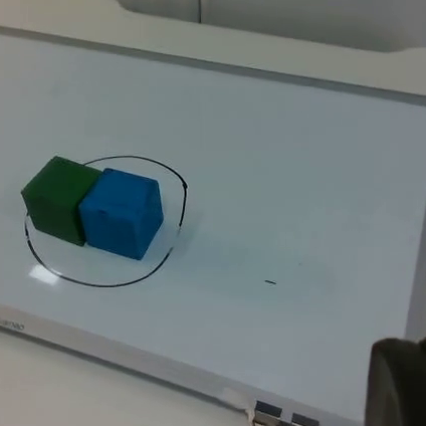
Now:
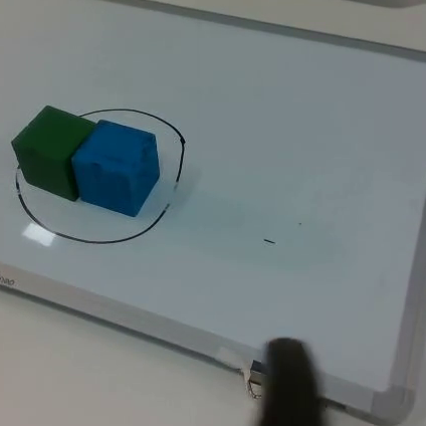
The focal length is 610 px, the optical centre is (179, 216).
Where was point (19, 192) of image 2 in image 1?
[28, 238]
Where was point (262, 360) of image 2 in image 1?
[266, 400]
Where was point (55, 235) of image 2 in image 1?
[63, 279]
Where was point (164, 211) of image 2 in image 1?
[168, 254]
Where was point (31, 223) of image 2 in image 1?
[39, 268]
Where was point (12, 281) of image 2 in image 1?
[22, 326]
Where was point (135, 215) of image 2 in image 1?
[140, 258]
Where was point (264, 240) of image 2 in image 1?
[265, 281]
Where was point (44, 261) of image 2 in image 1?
[52, 305]
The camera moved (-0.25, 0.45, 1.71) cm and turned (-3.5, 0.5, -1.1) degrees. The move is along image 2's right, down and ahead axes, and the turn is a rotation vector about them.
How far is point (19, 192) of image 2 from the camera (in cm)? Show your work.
In image 1: (28, 238)
Lens distortion: small
Without the rotation = (28, 238) rotated by (3.5, -0.5, 1.1) degrees = (22, 198)
Parallax in y = 198 - 192 = 6 px, too small to triangulate
Estimated depth ≈ 50.8 cm
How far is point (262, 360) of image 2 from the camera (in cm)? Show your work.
In image 1: (266, 400)
Lens distortion: small
Without the rotation = (266, 400) rotated by (3.5, -0.5, 1.1) degrees = (256, 361)
Parallax in x = 256 - 262 = -6 px, too small to triangulate
Estimated depth ≈ 39.8 cm
